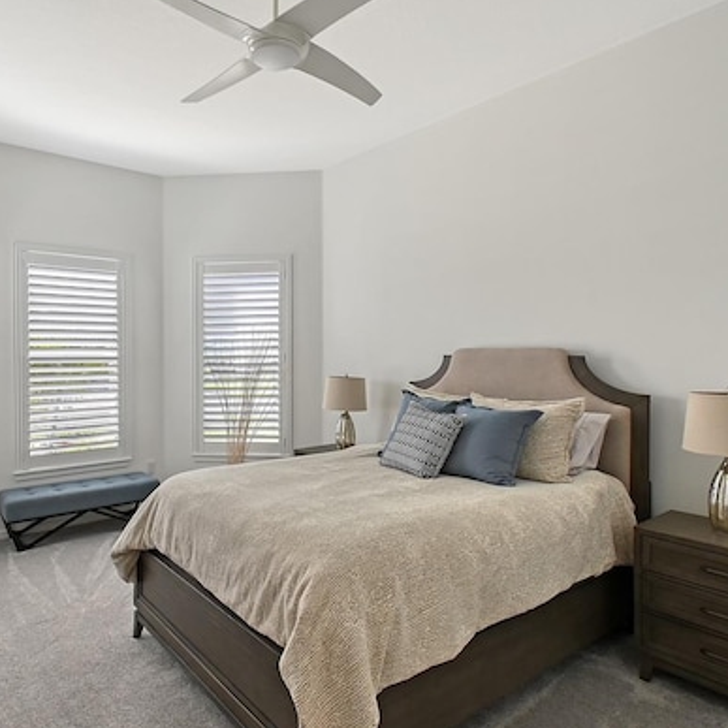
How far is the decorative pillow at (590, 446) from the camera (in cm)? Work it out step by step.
Edges: (594, 411), (577, 474)
Actual span: about 33.1 cm
Apparent span = sqrt((594 - 577)^2 + (474 - 411)^2) = 65 px
Focal length: about 580 px
Distance from the camera = focal length * actual span / apparent span = 580 * 33.1 / 65 = 295.4 cm
